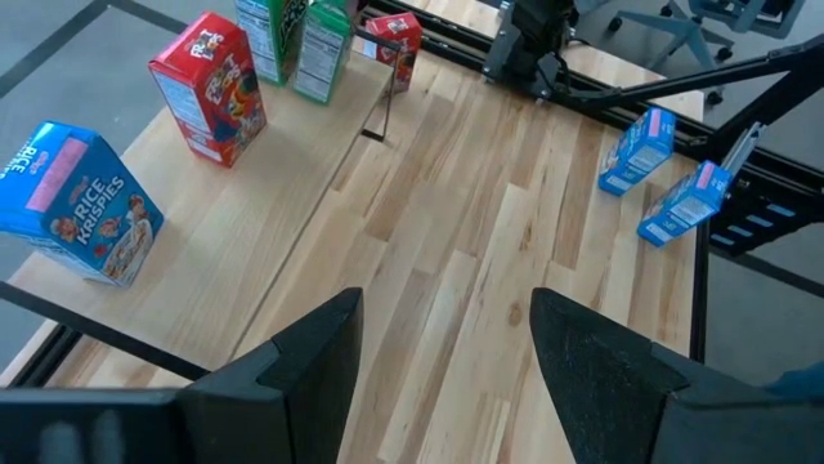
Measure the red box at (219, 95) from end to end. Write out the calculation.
Real span ≈ 12.2 cm
Edge pixels: (186, 29), (246, 146)
Span in the image = sqrt((246 - 186)^2 + (146 - 29)^2) = 131 px
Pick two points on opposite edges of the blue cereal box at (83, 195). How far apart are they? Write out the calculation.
Real span ≈ 8.8 cm
Edge pixels: (49, 256), (110, 148)
Span in the image = sqrt((110 - 49)^2 + (256 - 148)^2) = 124 px
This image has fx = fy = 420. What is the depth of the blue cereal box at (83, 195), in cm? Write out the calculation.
Distance = focal length * real span / span in the image = 420 * 8.8 / 124 = 29.8 cm
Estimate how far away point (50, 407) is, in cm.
3.5
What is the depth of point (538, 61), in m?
0.711
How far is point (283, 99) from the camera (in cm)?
47.1
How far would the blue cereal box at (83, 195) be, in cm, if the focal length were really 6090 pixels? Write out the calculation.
Distance = focal length * real span / span in the image = 6090 * 8.8 / 124 = 432.2 cm
